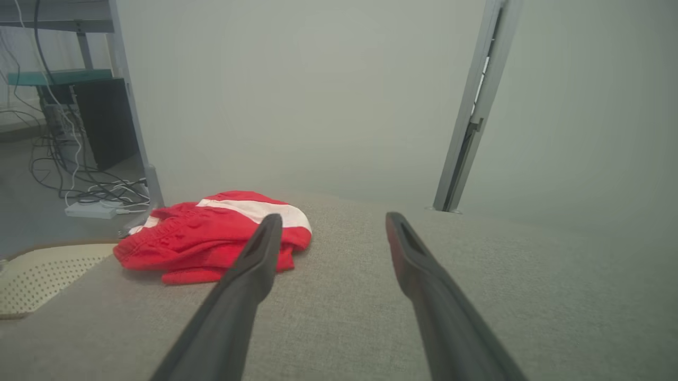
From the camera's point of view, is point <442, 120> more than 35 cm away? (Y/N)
Y
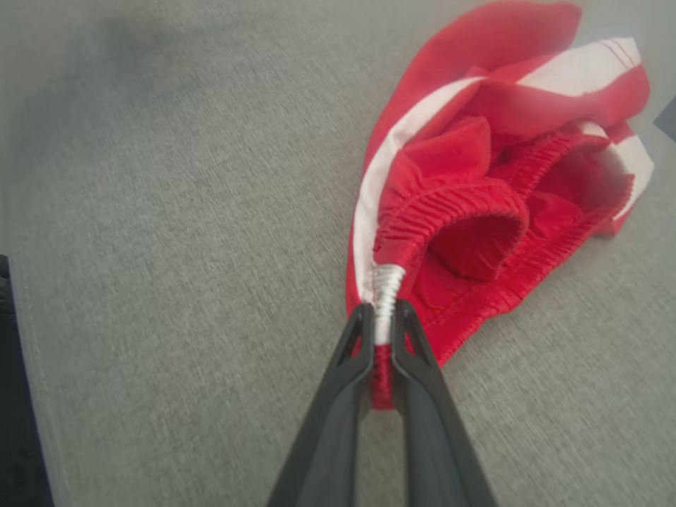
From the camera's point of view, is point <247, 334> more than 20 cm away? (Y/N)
N
